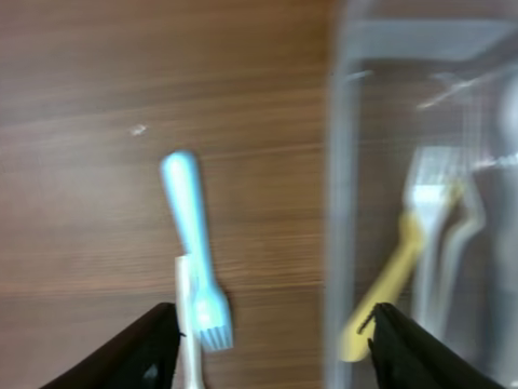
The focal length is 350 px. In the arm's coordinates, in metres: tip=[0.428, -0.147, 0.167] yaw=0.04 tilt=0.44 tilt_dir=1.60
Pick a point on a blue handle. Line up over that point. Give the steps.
Blue handle: at (178, 163)
Where the gripper would land: (276, 233)
Error right in the picture: about -0.074 m
Error up in the picture: about 0.054 m
Picture right, in the arm's axes = (cos(yaw), sin(yaw)) = (cos(0.04), sin(0.04)) = (0.999, 0.040)
Picture up, in the arm's axes = (-sin(yaw), cos(yaw)) = (-0.040, 0.999)
Move = error right * picture right + error up * picture up = -0.074 * (0.999, 0.040) + 0.054 * (-0.040, 0.999) = (-0.076, 0.051) m
New position = tip + move = (0.428, -0.147) + (-0.076, 0.051) = (0.352, -0.096) m
Distance to move = sqrt((-0.076)^2 + 0.051^2) = 0.092 m
Lined up before moving (within 0.02 m)? 0.092 >= 0.02, so no
